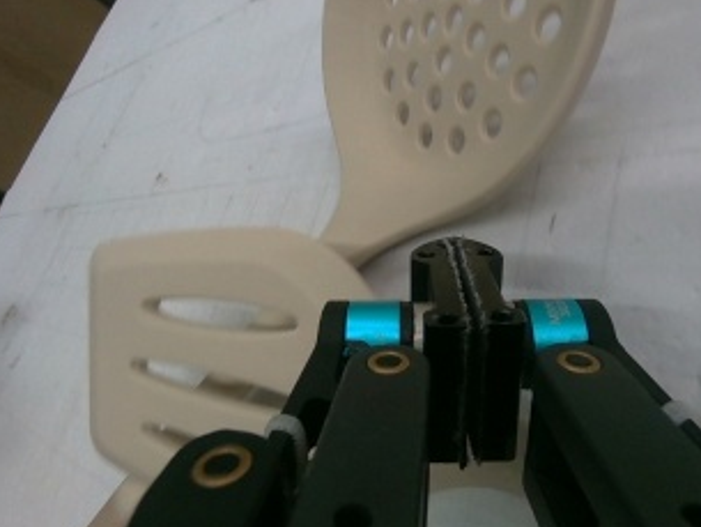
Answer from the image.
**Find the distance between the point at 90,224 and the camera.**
315 mm.

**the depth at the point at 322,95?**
199 mm.

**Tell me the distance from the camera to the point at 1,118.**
1679 mm.

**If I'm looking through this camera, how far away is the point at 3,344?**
329 mm.

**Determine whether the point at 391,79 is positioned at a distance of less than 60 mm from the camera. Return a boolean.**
False

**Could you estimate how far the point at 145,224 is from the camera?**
262 mm.

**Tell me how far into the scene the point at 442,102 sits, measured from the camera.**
130 mm.

